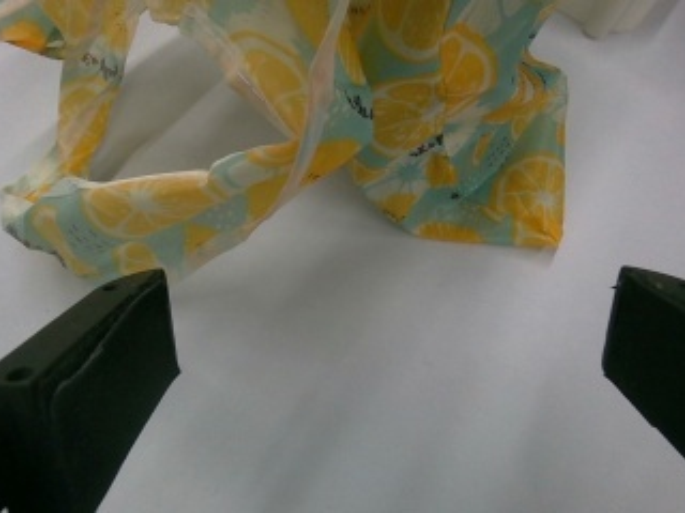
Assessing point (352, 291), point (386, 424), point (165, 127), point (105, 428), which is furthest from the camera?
point (165, 127)

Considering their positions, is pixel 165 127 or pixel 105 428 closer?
pixel 105 428

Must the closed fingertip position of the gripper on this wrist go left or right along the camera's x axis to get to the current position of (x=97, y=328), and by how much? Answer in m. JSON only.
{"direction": "left", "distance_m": 0.047}

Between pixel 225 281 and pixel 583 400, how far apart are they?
6.32 inches

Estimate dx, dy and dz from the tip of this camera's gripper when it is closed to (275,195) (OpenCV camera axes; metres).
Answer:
(-0.028, -0.024, 0.015)

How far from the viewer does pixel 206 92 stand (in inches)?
9.80

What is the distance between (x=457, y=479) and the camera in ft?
0.578

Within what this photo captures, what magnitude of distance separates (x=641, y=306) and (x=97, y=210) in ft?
0.459

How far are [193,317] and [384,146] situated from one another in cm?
10.8

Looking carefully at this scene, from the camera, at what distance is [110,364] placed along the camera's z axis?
0.070 metres

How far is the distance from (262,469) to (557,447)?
4.58 inches

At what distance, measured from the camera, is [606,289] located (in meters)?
0.216

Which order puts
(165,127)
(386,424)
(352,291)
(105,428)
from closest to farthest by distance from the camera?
(105,428)
(386,424)
(352,291)
(165,127)

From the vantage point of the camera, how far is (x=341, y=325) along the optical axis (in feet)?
0.656

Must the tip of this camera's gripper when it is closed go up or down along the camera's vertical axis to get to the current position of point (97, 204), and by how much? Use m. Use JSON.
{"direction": "up", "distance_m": 0.023}

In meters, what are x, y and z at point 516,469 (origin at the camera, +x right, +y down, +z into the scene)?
(0.068, 0.083, 0.179)

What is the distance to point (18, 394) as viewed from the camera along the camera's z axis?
56mm

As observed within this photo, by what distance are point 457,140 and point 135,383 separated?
0.484ft

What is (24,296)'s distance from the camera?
0.197 meters

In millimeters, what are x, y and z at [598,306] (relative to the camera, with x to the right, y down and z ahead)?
(117, 23, 212)

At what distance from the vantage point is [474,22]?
126 mm

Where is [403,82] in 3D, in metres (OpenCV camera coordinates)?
(0.018, -0.050, 0.134)

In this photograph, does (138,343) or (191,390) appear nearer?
(138,343)

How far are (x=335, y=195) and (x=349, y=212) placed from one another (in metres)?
0.012

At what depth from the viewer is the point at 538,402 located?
191mm

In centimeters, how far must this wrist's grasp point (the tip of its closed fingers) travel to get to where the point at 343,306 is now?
9.2

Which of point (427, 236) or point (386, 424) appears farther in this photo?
point (427, 236)
